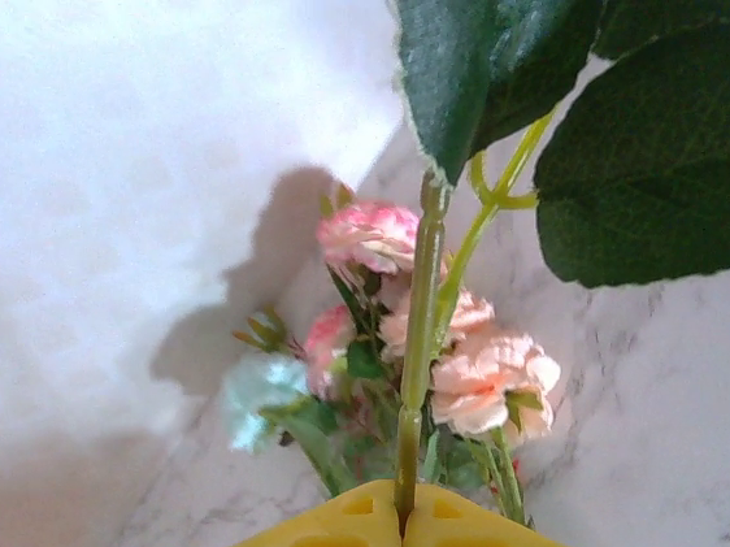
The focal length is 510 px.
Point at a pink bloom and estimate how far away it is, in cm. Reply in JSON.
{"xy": [334, 330], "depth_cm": 33.1}
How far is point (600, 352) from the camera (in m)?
0.30
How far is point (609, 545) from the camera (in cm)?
28.4
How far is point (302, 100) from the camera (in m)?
0.34
